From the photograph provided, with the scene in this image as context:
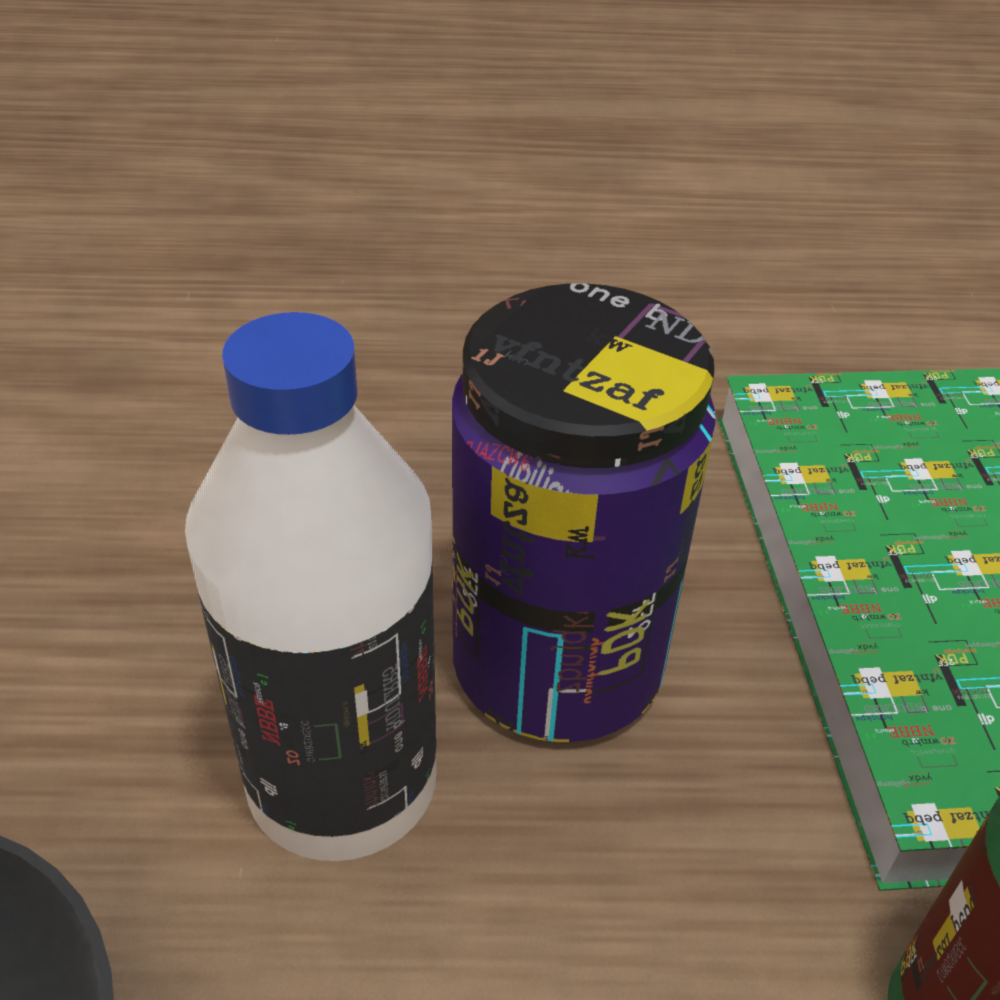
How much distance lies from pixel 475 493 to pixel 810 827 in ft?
0.527

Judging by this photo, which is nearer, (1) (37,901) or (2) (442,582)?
(1) (37,901)

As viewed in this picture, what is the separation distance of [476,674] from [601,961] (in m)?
0.098

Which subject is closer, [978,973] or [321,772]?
[978,973]

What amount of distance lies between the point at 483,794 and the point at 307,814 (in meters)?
0.064

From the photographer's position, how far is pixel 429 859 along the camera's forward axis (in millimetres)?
359

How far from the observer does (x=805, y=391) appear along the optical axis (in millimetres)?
498

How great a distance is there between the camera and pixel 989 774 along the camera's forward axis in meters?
0.358

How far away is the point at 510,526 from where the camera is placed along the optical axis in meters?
0.322

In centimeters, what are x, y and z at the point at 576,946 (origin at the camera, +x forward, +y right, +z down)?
(34.0, 2.3, 13.4)

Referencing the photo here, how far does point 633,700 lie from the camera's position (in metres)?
0.382

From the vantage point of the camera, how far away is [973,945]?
0.276 meters

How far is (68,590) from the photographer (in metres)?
0.437

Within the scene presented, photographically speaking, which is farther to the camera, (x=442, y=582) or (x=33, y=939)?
(x=442, y=582)

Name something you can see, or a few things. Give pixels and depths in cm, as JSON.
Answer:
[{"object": "bottle", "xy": [317, 597], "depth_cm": 27.4}]

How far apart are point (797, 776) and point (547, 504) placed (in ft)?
0.486

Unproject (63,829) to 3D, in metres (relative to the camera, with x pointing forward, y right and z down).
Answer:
(0.363, -0.140, 0.106)

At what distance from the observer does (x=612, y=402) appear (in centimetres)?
30.2
